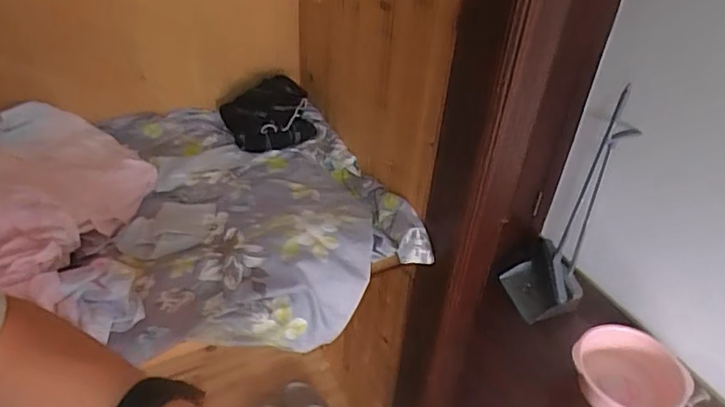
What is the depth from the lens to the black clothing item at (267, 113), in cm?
113.4
